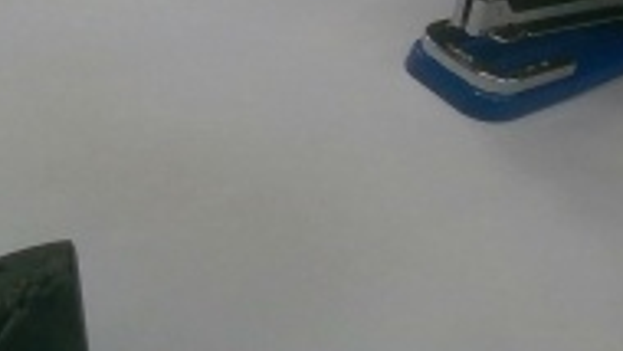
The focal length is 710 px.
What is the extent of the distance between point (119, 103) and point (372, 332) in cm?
13.5

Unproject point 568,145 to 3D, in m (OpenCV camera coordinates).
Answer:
(0.098, -0.011, 0.267)

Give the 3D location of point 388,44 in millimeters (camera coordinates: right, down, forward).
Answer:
(35, -58, 319)

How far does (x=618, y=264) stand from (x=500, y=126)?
0.08 m

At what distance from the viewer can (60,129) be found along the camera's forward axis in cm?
25.0

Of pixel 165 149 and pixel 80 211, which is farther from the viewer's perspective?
pixel 165 149

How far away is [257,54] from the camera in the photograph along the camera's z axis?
30.2 centimetres

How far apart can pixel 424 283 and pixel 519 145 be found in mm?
86

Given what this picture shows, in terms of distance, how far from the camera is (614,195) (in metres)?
0.24

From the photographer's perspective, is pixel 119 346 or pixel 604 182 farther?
pixel 604 182

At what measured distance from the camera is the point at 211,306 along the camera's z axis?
0.630 ft

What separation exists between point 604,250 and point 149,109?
0.17m

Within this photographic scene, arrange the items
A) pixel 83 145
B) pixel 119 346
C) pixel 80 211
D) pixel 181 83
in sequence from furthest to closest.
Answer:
pixel 181 83 → pixel 83 145 → pixel 80 211 → pixel 119 346

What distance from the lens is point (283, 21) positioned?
1.075ft

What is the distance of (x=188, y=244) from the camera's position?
210 millimetres

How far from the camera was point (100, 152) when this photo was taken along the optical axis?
24.1 cm

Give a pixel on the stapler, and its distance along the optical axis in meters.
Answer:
(565, 34), 0.298 meters

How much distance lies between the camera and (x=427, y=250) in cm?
21.5
